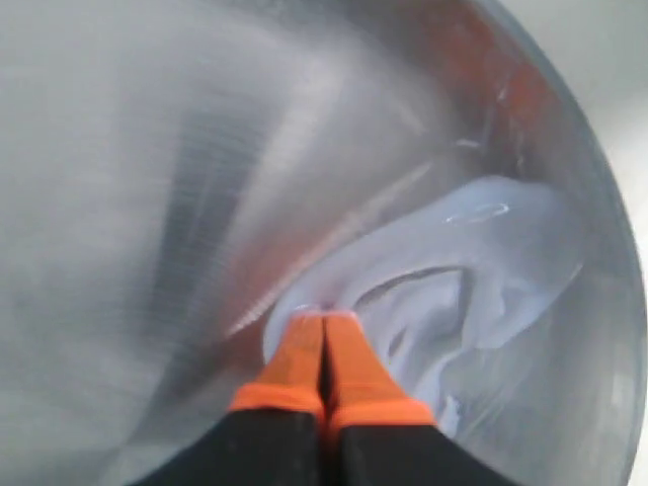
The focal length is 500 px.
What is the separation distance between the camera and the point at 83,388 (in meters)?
0.115

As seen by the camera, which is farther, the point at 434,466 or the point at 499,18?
the point at 499,18

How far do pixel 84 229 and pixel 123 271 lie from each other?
12 millimetres

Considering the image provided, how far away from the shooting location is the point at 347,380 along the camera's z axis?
0.285 ft

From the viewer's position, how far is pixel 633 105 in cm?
12.2

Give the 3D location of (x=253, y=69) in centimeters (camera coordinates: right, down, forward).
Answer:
(-1.4, -3.1, 10.4)

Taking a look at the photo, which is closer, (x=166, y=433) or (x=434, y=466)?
(x=434, y=466)

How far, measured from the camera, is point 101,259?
0.356ft

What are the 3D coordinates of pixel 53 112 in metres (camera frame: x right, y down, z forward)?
(-0.053, -0.021, 0.100)

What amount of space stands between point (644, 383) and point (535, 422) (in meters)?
0.033

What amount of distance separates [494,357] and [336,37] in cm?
8.9

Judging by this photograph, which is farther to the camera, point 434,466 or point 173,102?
point 173,102

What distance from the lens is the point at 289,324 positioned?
0.359ft

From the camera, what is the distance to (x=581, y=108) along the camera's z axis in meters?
0.120

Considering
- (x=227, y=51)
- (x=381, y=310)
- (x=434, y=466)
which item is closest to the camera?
(x=434, y=466)

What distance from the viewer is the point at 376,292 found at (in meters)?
0.121

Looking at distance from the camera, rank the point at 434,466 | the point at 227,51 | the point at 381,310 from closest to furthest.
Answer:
the point at 434,466 → the point at 227,51 → the point at 381,310

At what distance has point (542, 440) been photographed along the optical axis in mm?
140

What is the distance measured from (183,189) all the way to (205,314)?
0.029 metres

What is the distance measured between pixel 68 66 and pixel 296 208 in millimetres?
53

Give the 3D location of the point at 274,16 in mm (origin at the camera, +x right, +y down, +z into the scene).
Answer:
(-10, -41, 101)

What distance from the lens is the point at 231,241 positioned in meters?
0.112

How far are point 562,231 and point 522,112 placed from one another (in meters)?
0.032
